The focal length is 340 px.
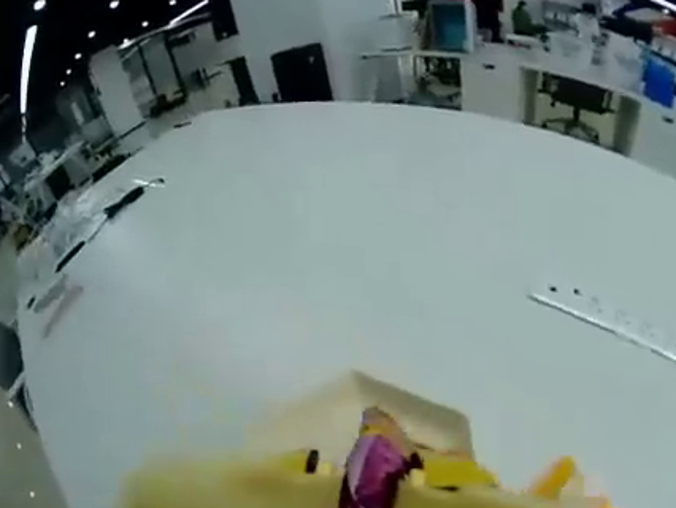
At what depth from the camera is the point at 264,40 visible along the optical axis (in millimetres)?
2511

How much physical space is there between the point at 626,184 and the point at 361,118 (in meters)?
0.707

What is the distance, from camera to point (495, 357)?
301mm

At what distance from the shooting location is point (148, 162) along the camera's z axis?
113.0 centimetres

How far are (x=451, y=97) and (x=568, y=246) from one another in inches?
109.96

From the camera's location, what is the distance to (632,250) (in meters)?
0.367

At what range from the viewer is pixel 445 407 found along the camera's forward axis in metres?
0.242

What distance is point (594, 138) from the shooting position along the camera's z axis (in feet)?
7.106

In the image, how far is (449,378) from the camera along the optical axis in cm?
29.6

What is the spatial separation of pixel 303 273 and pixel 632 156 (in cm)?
222.4

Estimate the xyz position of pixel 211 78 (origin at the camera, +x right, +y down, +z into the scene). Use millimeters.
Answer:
(-2224, -3130, 4985)

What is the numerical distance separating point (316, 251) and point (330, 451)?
286 millimetres

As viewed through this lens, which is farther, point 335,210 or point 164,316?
point 335,210

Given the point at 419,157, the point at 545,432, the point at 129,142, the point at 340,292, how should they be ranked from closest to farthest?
the point at 545,432
the point at 340,292
the point at 419,157
the point at 129,142

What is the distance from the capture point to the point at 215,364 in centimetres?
36.4

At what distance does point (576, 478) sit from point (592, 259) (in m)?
0.308

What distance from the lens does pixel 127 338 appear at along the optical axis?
1.400ft

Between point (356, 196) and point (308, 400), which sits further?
point (356, 196)

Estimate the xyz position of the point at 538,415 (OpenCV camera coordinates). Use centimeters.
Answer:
(18.7, 14.5, 24.3)

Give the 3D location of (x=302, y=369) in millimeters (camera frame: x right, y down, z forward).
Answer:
(-39, 121, 338)

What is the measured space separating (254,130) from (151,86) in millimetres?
5700

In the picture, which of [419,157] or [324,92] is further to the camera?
[324,92]

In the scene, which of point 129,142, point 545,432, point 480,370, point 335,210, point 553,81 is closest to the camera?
point 545,432
